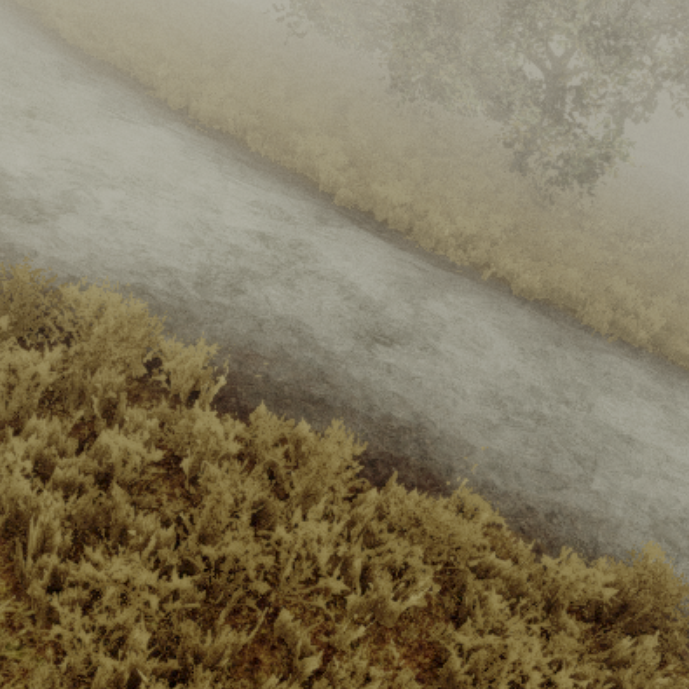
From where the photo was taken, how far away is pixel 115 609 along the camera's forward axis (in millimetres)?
3074

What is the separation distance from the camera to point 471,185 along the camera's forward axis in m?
14.1

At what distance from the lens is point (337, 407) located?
5.70m

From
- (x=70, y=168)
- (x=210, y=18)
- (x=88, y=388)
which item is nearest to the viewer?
(x=88, y=388)

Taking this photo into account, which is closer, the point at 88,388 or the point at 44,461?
the point at 44,461

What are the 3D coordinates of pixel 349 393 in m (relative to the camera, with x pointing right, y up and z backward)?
(0.05, -0.49, -5.99)

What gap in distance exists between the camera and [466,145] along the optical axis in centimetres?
1863

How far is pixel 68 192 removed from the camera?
717 cm

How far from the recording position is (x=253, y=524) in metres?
4.17

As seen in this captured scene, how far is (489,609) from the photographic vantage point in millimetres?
4072

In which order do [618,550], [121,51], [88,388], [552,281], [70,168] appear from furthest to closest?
1. [121,51]
2. [552,281]
3. [70,168]
4. [618,550]
5. [88,388]

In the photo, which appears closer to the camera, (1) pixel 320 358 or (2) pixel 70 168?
(1) pixel 320 358

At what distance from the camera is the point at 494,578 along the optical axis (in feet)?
14.9

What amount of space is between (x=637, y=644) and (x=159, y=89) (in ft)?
41.2

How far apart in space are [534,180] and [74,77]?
12.8m

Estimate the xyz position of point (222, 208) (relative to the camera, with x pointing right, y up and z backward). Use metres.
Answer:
(-1.94, 2.19, -8.64)

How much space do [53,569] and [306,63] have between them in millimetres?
22616

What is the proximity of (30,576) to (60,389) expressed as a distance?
5.10ft

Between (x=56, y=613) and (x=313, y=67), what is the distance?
23252 mm

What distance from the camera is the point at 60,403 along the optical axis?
431 centimetres

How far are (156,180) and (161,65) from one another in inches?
201

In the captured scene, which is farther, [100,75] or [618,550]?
[100,75]

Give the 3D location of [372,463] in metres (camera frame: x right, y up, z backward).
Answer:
(0.25, -1.06, -5.21)
